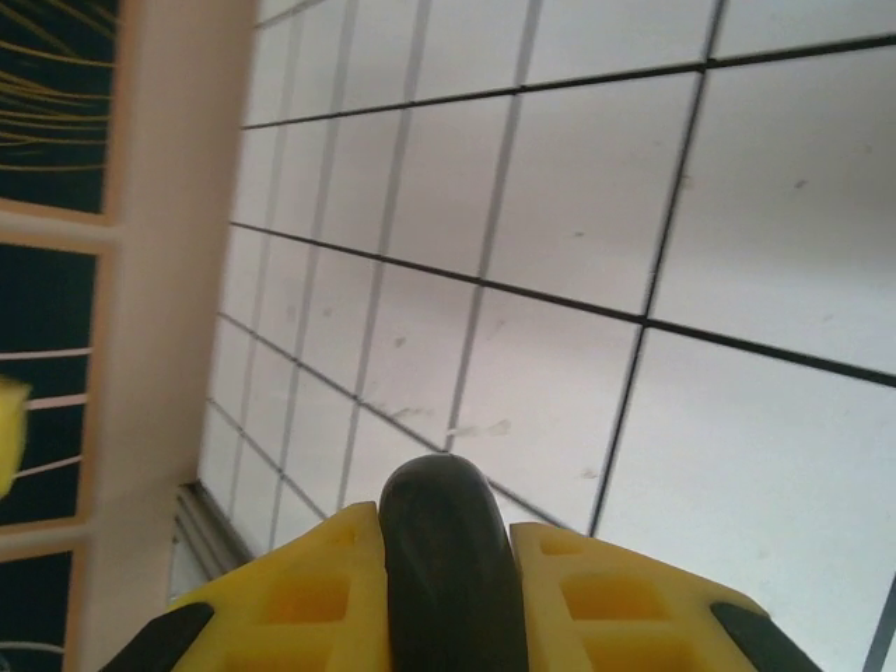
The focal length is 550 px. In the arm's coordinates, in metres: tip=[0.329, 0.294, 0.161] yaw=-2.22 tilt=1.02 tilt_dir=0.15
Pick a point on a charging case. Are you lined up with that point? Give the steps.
Charging case: pixel (445, 574)
Where the gripper would land if it went straight down: (782, 485)
Gap right in the picture: about 0.014 m (measured in the arm's xy plane; from this camera angle, the point appears left of the landing spot)
Gap up in the picture: about 0.000 m
Picture right, in the arm's axes = (cos(yaw), sin(yaw)) = (cos(-2.22), sin(-2.22)) = (-0.605, -0.797)
Picture up, in the arm's axes = (-sin(yaw), cos(yaw)) = (0.797, -0.605)
Move = gap right * picture right + gap up * picture up = 0.014 * (-0.605, -0.797) + 0.000 * (0.797, -0.605) = (-0.008, -0.011) m
Goal = tip + move = (0.329, 0.294) + (-0.008, -0.011) = (0.321, 0.283) m
Length of the move = sqrt((-0.008)^2 + (-0.011)^2) = 0.014 m
Lined up (within 0.02 m)? 0.014 < 0.02, so yes
